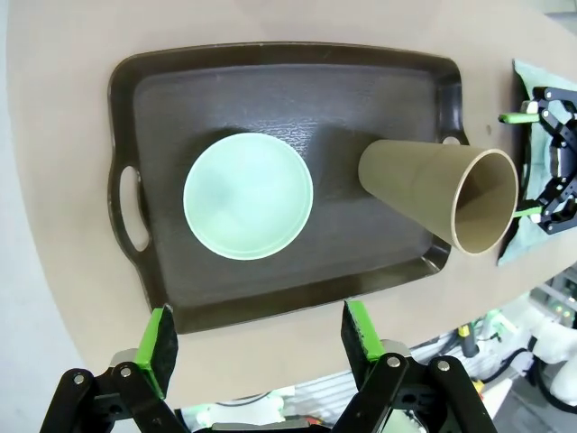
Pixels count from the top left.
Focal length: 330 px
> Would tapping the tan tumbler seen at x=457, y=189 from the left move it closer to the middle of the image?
no
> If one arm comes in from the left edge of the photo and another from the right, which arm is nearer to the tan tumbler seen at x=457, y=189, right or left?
right
